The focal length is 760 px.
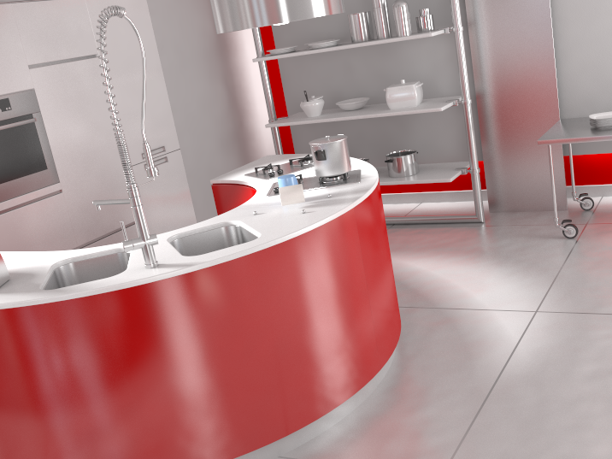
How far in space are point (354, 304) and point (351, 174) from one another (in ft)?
2.61

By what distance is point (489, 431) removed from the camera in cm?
293

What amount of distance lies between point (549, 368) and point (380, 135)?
10.5 feet

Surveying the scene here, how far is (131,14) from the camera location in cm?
550

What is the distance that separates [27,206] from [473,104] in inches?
126

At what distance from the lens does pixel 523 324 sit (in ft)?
12.5

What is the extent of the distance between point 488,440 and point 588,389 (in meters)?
0.54

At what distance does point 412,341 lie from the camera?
385cm

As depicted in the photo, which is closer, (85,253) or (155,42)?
(85,253)

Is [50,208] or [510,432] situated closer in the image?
[510,432]

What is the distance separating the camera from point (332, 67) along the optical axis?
6.18 meters

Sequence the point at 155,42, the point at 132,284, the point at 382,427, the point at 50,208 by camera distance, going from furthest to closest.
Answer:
1. the point at 155,42
2. the point at 50,208
3. the point at 382,427
4. the point at 132,284

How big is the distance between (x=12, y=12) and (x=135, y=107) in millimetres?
1102

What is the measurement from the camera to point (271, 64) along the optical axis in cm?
680

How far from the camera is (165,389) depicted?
279 cm

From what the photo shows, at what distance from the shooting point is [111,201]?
9.19 ft

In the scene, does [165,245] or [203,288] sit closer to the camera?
[203,288]

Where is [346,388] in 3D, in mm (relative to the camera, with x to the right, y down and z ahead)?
(172, 671, 3192)

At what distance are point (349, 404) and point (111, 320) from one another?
1.13m

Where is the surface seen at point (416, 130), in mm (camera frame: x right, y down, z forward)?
(880, -788, 5987)

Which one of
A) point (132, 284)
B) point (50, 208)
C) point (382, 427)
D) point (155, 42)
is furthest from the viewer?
point (155, 42)

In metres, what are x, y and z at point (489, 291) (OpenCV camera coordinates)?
(1.05, 0.36, 4.30)

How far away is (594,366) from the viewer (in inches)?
128
